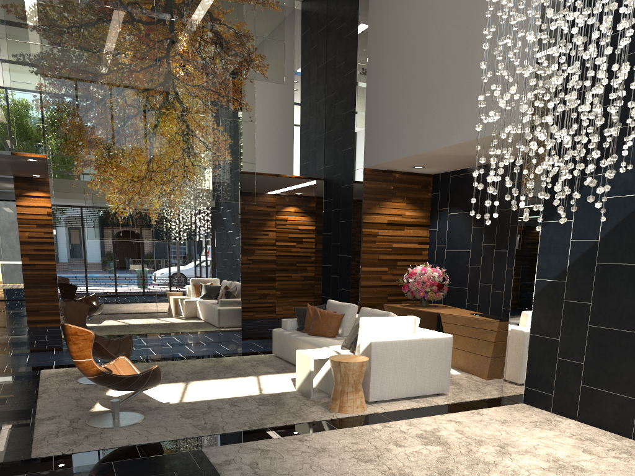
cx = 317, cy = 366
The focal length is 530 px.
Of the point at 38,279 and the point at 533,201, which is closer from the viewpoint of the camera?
the point at 533,201

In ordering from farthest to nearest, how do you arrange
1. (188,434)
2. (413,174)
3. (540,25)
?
(413,174), (540,25), (188,434)

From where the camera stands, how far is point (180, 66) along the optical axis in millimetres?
7183

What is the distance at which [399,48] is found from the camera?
7117mm

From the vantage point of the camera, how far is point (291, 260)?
12474 mm

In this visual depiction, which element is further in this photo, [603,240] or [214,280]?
[214,280]

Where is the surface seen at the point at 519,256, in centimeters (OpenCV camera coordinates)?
(209, -114, 555)

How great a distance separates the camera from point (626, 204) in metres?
4.48

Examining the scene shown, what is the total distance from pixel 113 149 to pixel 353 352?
13.9 ft

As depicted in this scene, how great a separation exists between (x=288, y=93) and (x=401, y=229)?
2929 millimetres

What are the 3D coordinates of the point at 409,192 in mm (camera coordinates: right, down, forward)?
(1477, -2792, 8578)

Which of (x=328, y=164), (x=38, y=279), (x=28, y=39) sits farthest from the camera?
(x=38, y=279)

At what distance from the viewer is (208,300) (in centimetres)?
889

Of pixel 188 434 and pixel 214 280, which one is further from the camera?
pixel 214 280

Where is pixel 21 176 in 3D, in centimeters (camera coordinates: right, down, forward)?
(-547, -350, 988)

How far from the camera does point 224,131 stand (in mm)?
7590

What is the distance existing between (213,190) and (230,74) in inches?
63.0

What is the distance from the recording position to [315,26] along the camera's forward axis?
878 cm

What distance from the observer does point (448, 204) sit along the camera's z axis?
8415mm

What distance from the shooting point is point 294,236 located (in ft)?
40.7

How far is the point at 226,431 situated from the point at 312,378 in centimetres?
133

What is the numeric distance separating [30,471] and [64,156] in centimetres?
475

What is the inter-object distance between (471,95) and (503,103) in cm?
278
